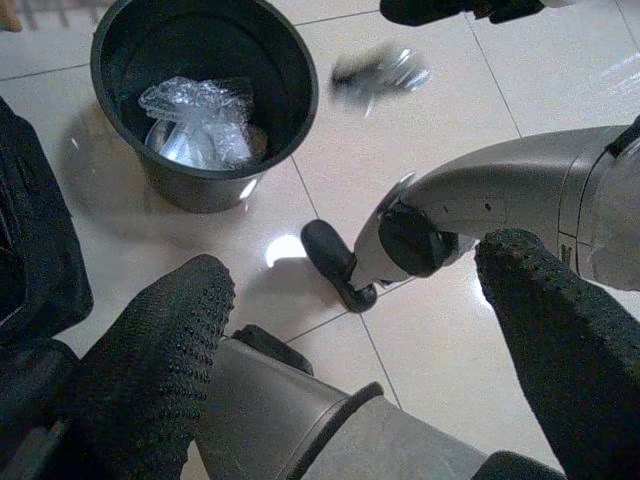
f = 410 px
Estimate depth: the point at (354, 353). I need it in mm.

Depth: 703 mm.

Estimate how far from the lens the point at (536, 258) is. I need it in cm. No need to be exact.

Close to 8 cm.

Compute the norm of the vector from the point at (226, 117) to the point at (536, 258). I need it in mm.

Best guess: 594 mm.

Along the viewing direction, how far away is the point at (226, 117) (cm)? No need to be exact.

That's 61 cm.

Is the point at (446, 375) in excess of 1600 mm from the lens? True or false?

False

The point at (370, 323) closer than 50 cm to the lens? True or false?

False

